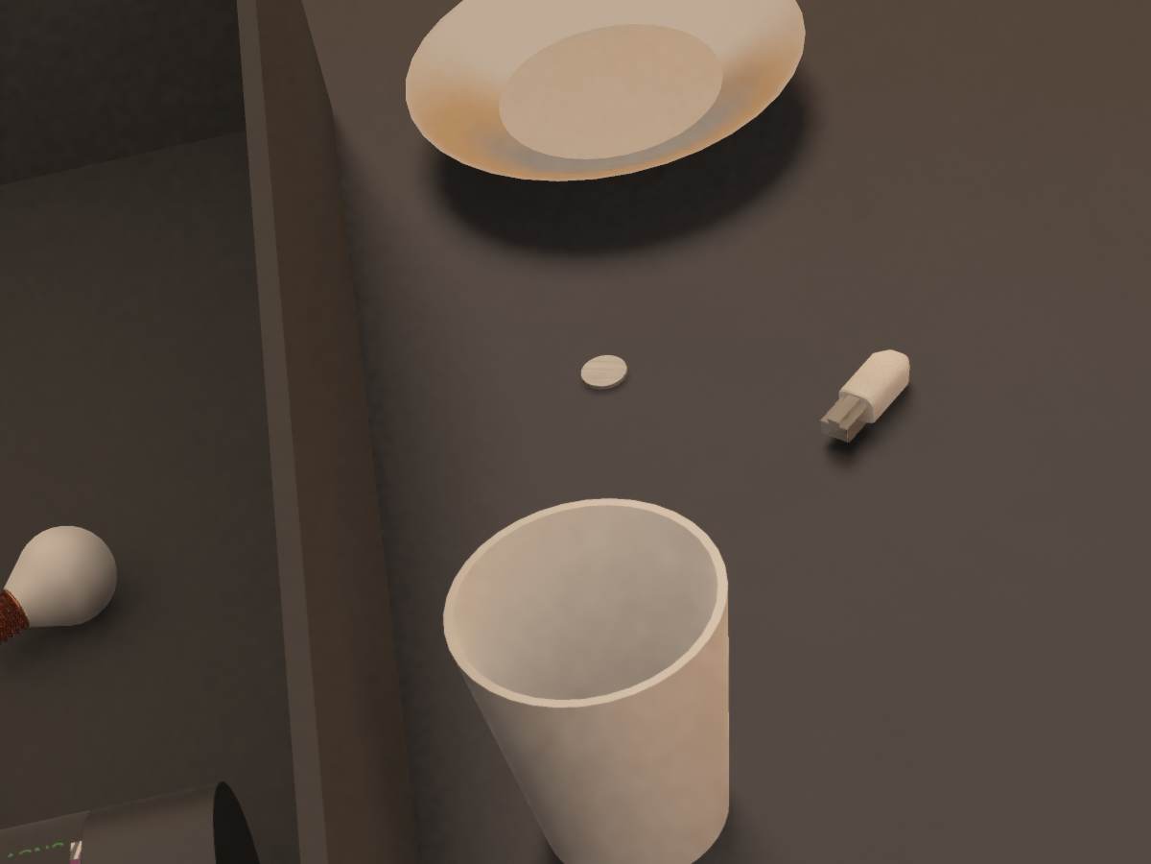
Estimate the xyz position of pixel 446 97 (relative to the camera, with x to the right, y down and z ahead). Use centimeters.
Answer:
(-5.6, -14.5, 121.8)

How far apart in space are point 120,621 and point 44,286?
0.708 feet

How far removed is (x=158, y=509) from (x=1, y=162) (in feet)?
0.81

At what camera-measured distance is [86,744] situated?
0.98 m

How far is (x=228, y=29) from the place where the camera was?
47.71 inches

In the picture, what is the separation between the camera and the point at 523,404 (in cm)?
108.0

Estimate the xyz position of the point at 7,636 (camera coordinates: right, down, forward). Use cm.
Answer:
(-20.5, 7.3, 100.9)

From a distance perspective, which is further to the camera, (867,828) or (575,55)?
(575,55)

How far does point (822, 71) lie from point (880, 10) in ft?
0.16

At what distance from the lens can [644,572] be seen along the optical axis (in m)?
0.90

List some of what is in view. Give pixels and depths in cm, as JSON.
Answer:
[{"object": "cup", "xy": [595, 636], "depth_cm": 91.4}, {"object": "coin", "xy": [603, 372], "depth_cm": 108.3}]

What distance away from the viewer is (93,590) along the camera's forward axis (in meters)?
1.01

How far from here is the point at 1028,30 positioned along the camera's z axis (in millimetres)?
1205

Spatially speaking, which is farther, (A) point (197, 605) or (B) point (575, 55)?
(B) point (575, 55)

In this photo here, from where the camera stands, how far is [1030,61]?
118.7cm

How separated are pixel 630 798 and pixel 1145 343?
0.31 meters

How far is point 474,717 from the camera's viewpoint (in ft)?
3.16
